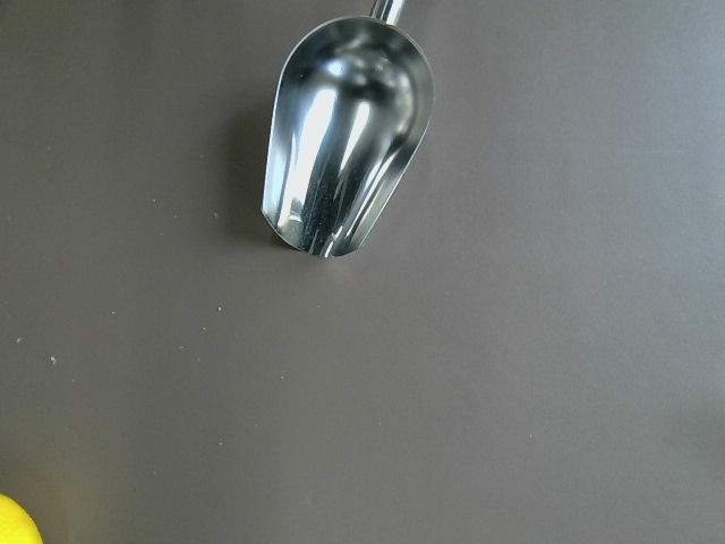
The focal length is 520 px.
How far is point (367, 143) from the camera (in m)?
0.338
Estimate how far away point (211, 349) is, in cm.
34.7
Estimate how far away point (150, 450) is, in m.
0.339
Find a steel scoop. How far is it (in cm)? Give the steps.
Position in the image: (354, 104)
Edge pixels: (273, 114), (422, 137)
Apparent size = √((422 − 273)² + (137 − 114)²) = 151 px
Physical size ≈ 9.4 cm
Depth = focal length × physical size / apparent size = 520 × 9.4 / 151 = 32.4 cm
